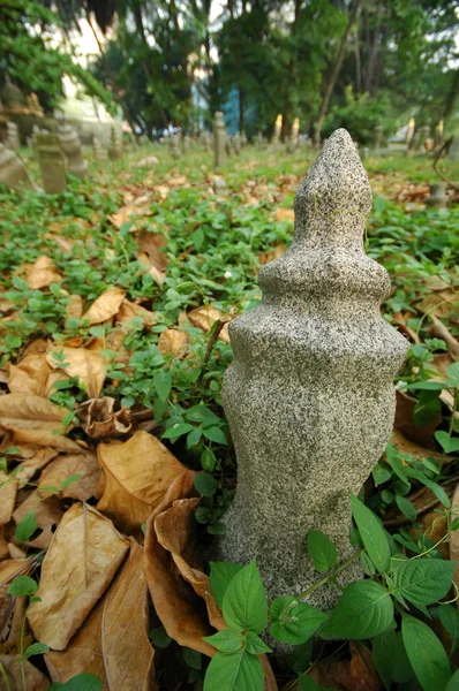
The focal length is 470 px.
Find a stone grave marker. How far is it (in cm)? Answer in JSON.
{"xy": [309, 385], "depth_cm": 35.2}
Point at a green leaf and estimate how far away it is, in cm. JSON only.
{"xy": [246, 601], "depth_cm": 30.2}
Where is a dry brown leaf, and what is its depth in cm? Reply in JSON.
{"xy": [179, 571], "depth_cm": 39.4}
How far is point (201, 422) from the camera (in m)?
0.494
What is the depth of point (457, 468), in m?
0.515
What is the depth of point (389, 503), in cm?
48.2
